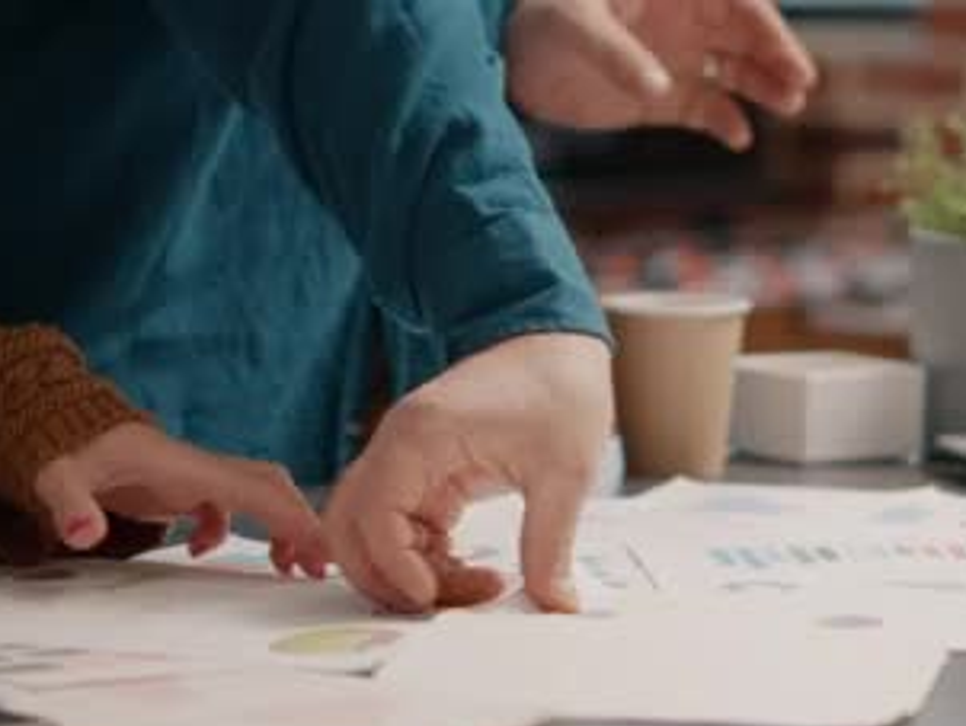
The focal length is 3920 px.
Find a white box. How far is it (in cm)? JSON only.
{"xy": [826, 407], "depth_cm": 196.4}
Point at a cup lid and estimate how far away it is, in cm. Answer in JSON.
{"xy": [676, 302], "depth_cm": 196.3}
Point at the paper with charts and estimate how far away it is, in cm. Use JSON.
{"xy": [871, 561], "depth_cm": 165.5}
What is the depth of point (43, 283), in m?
1.921
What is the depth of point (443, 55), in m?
1.615
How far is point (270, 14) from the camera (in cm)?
166.1
